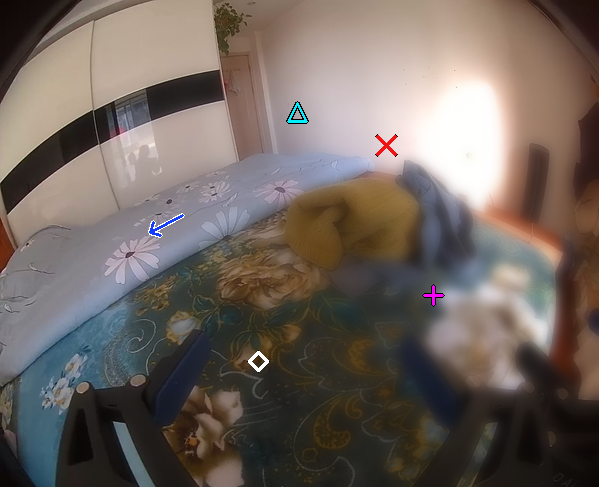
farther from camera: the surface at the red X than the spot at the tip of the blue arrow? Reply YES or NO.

YES

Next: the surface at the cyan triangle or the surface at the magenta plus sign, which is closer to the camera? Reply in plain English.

Depth-wise, of the surface at the cyan triangle and the surface at the magenta plus sign, the nearer is the surface at the magenta plus sign.

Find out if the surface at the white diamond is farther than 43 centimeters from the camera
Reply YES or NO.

NO

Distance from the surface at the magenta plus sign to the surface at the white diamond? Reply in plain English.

The distance from the surface at the white diamond to the surface at the magenta plus sign is 27.9 centimeters.

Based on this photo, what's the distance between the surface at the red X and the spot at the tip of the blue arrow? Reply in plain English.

The surface at the red X and the spot at the tip of the blue arrow sit about 206.0 centimeters from each other.

